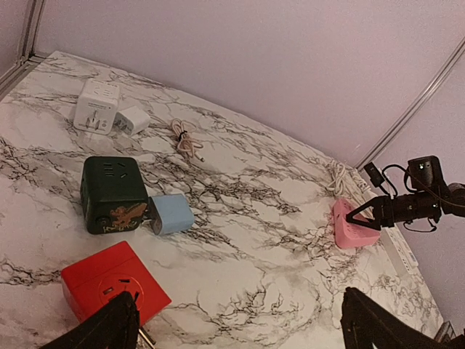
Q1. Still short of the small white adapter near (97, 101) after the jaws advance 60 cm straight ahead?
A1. no

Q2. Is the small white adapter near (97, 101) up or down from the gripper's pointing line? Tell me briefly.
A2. Move the gripper up.

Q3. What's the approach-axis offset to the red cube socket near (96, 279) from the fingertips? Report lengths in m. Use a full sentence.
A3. For the fingertips to be even with the red cube socket near (96, 279), the arm must advance 0.03 m.

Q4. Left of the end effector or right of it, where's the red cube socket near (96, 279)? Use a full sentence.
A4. In this image, the red cube socket near (96, 279) sits on the gripper's left.

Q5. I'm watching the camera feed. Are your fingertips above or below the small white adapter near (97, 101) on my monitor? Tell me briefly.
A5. The fingertips appear below the small white adapter near (97, 101) in the picture.

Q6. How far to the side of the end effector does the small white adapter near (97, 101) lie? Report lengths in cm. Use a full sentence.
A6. Seen from the wrist camera, the small white adapter near (97, 101) is offset from the fingertips by 18 cm left.

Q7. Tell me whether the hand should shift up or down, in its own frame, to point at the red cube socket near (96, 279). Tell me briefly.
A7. Move down.

